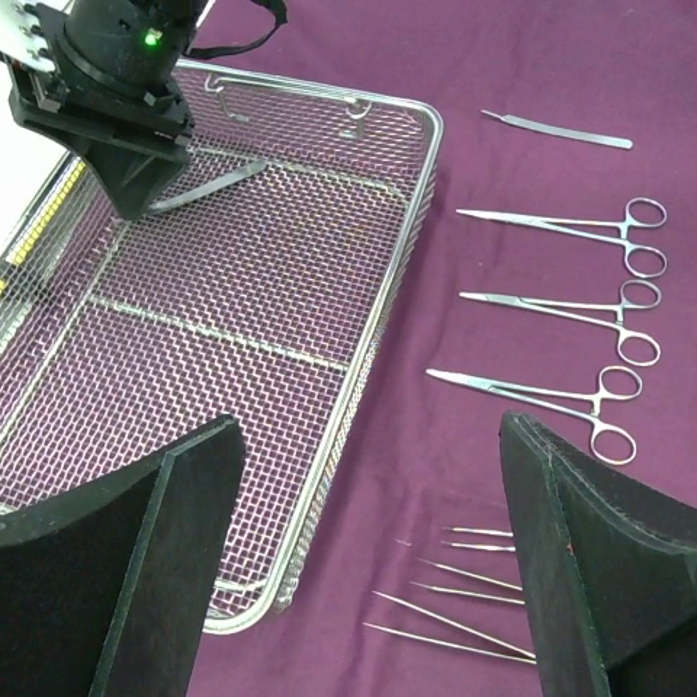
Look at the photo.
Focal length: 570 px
**Operator question: is the tray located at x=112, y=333 to the gripper's left in this view? (yes/no)**
Yes.

**How far am I from the thin strip located at x=386, y=596, measured at the fingertips in centimetres?**
21.0 cm.

